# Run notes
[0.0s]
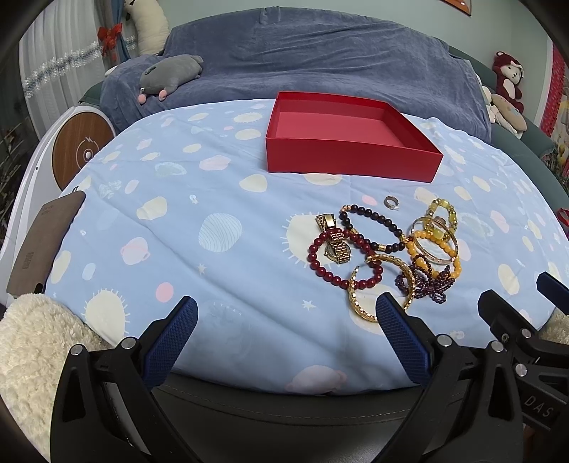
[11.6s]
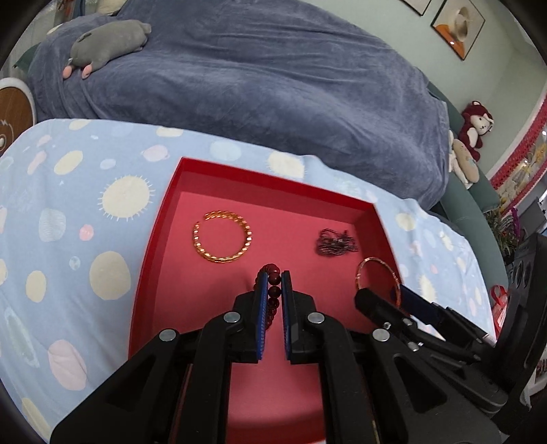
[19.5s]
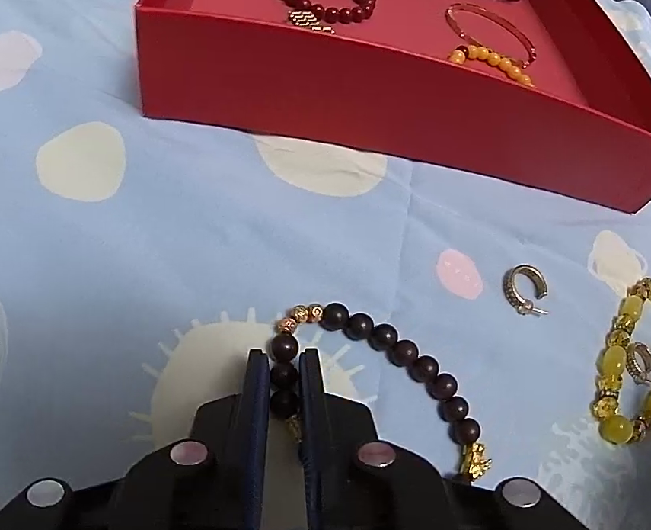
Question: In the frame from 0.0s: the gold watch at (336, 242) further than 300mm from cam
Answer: no

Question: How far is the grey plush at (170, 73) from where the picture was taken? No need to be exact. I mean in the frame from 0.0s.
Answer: Close to 808mm.

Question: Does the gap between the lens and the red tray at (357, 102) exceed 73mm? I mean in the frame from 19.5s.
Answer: yes

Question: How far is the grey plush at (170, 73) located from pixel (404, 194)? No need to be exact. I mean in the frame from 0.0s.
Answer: About 1220mm apart.

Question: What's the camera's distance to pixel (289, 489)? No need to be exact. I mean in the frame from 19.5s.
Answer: It's 114mm away.

